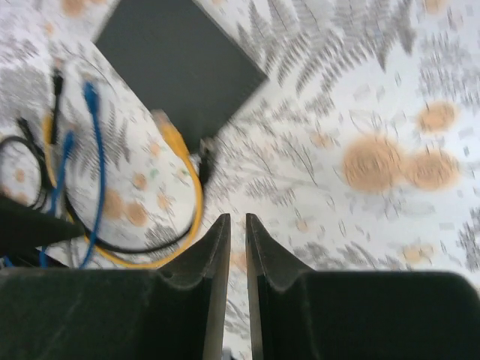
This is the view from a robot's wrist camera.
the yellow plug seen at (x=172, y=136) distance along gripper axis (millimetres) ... 127
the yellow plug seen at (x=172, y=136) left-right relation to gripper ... left
